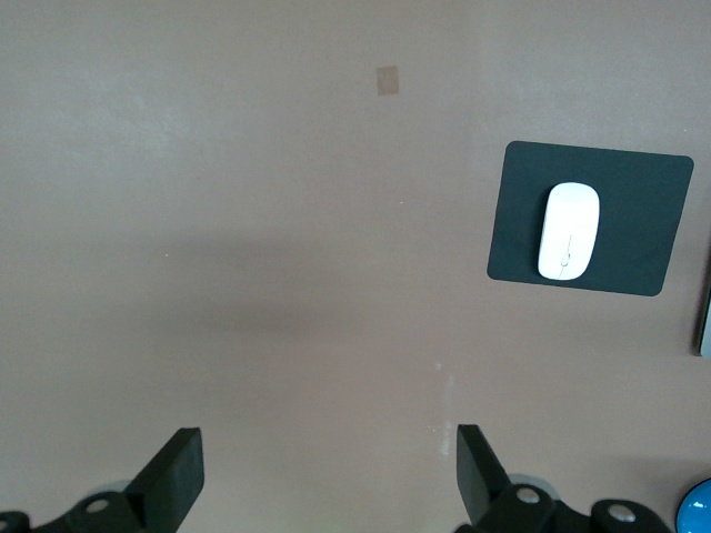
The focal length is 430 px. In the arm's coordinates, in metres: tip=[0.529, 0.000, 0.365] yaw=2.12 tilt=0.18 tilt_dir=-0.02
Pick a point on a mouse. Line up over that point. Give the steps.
Mouse: at (569, 232)
Going straight down, the gripper lands at: (380, 250)
Error right in the image ≈ 0.213 m
Error up in the image ≈ 0.024 m
Image right, in the arm's axes = (cos(yaw), sin(yaw)) = (cos(2.12), sin(2.12)) = (-0.522, 0.853)
Image up, in the arm's axes = (-sin(yaw), cos(yaw)) = (-0.853, -0.522)
Move = error right × image right + error up × image up = 0.213 × (-0.522, 0.853) + 0.024 × (-0.853, -0.522) = (-0.132, 0.169) m
Target = tip + move = (0.529, 0.000) + (-0.132, 0.169) = (0.397, 0.169) m
Distance to move = √((-0.132)² + 0.169²) = 0.214 m
Lined up to begin with (within 0.02 m)? 0.214 ≥ 0.02, so no
